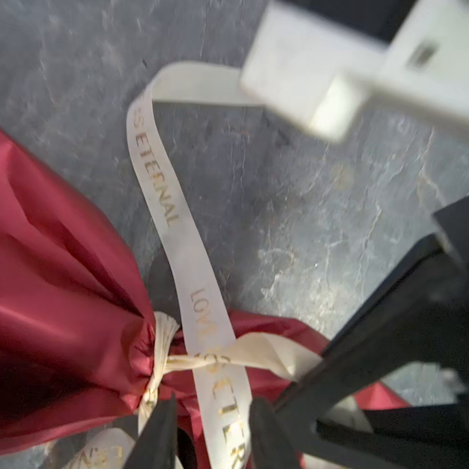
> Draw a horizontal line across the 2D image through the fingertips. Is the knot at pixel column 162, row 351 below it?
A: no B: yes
A
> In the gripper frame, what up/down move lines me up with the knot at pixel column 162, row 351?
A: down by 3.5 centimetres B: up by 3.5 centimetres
A
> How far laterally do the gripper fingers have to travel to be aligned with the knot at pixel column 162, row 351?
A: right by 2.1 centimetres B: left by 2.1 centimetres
B
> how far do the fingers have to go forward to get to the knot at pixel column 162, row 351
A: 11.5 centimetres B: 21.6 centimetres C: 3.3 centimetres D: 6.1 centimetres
D
